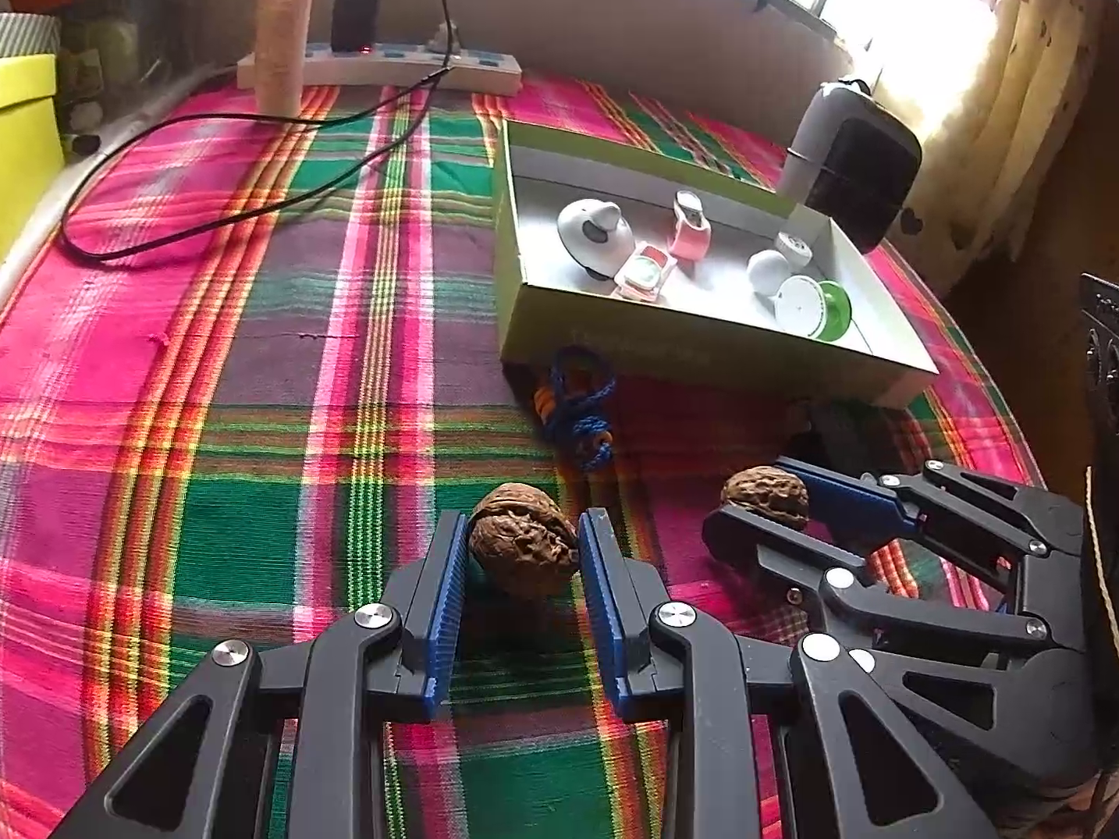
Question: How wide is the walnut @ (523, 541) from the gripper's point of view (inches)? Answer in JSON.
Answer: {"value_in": 0.9}

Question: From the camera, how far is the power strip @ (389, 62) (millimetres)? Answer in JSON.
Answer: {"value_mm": 317}

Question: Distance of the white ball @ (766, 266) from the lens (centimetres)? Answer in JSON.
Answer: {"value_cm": 22.7}

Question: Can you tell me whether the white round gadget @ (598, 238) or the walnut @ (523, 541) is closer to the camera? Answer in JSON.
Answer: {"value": "walnut"}

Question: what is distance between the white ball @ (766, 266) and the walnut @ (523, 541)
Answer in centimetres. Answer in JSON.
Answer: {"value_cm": 20.6}

